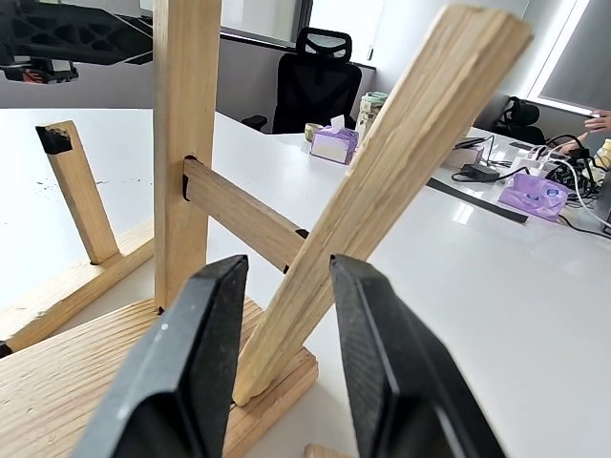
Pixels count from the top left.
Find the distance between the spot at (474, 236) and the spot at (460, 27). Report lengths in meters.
0.48 m

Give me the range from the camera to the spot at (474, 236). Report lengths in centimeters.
48 cm

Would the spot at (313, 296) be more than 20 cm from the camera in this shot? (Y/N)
N

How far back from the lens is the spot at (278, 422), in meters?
0.19 m

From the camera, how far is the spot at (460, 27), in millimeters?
74 mm

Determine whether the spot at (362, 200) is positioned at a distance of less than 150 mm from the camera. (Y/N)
Y

